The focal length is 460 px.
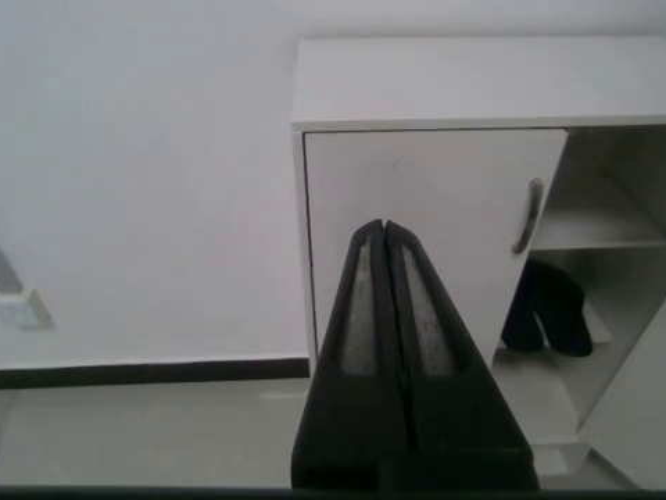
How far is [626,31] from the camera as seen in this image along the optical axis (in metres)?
0.629

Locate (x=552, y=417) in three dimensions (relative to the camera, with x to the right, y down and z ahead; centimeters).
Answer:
(42.7, 32.5, 86.3)

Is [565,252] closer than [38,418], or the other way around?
[565,252]

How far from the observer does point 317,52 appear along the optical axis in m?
0.555

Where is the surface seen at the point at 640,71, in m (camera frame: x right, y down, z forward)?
(0.344, -0.199, 0.498)

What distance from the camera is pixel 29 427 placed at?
0.998 meters

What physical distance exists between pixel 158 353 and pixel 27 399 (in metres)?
0.330

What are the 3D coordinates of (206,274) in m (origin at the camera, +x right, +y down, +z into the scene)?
(-0.239, 0.047, 0.866)

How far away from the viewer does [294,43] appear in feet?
2.011

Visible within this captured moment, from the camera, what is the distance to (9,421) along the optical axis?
1006 mm

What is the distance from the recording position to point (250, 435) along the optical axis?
97.6cm

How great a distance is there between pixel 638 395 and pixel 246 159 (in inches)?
27.89

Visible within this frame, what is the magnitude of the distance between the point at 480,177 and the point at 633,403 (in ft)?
1.721

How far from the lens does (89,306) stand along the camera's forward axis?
0.909 metres

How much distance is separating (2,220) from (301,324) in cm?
56.2

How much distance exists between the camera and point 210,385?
3.470 feet

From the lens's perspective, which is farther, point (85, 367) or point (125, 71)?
point (85, 367)

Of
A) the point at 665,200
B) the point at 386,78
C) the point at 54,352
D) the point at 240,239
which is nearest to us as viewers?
the point at 386,78

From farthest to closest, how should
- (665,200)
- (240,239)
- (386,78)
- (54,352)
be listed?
(54,352) → (240,239) → (665,200) → (386,78)

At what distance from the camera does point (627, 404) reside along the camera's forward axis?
70.3cm

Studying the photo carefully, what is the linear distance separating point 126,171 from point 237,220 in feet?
0.612

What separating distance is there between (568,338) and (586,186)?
243 mm

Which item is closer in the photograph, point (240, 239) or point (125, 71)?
point (125, 71)
